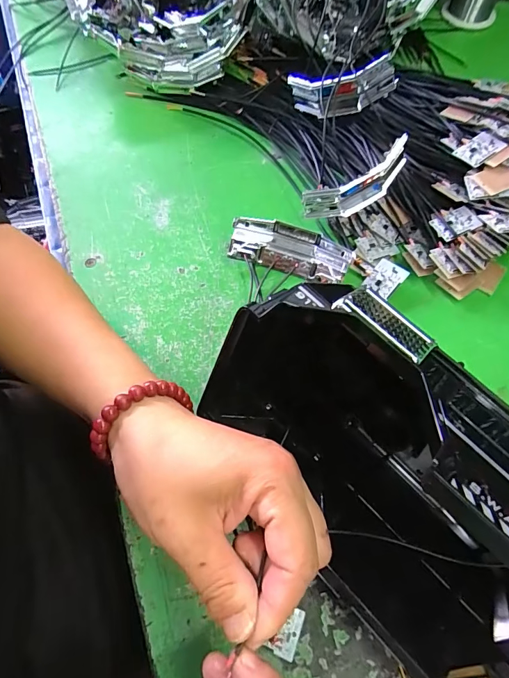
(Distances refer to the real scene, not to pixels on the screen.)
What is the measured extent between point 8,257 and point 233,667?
0.814 feet

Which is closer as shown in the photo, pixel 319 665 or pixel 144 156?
pixel 319 665

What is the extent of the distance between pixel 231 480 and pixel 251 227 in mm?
217

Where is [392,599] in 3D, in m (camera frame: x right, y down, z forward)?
(0.076, 0.145, 0.216)

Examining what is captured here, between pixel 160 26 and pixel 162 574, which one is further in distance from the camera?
pixel 160 26

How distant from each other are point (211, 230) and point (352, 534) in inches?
10.17

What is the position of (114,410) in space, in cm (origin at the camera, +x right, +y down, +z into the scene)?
(-6.7, 3.5, 18.7)

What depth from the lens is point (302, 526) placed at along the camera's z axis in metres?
0.17

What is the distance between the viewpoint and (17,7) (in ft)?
1.63

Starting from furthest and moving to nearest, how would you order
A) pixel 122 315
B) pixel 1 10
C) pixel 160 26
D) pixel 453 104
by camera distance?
pixel 1 10
pixel 160 26
pixel 453 104
pixel 122 315

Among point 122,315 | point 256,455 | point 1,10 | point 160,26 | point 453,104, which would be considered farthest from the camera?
point 1,10

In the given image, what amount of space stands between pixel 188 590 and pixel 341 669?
0.317 ft

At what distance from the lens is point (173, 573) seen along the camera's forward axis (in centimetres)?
23.8

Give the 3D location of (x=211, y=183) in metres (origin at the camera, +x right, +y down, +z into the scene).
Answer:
(-0.040, -0.147, 0.368)

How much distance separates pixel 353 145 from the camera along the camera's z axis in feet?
1.21

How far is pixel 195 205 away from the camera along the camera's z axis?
35.8cm

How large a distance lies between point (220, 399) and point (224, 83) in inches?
14.02

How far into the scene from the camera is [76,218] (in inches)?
13.91

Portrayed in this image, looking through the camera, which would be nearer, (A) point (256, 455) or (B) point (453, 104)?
(A) point (256, 455)

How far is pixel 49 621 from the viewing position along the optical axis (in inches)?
9.48

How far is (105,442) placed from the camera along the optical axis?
19.5 cm

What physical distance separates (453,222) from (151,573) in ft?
1.10

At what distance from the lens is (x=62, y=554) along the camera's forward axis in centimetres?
26.5
